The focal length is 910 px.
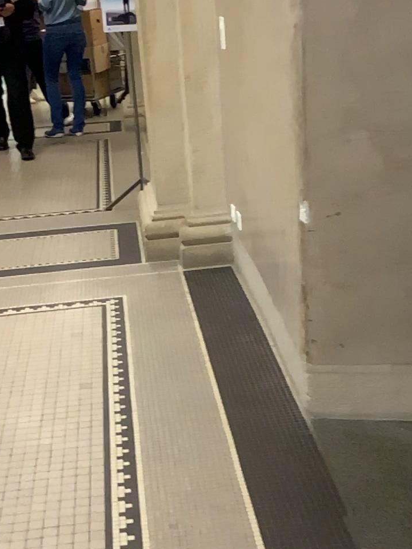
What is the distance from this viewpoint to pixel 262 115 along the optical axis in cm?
327

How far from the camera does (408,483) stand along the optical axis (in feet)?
8.71

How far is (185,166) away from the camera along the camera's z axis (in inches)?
186

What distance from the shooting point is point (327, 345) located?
300 cm

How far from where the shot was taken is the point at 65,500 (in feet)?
8.84

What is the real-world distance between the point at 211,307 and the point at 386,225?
1424 mm

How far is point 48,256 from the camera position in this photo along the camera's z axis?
4.98m

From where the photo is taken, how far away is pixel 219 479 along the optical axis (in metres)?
2.76

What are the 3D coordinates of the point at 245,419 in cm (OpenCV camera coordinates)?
(13, 49, 309)

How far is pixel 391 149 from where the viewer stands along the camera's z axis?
8.99 feet

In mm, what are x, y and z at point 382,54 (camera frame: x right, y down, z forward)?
(514, -639, 2656)

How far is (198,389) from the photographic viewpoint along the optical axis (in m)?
3.33

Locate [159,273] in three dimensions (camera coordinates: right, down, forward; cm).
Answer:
(-24, -1, 464)

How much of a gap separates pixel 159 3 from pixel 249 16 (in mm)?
1207
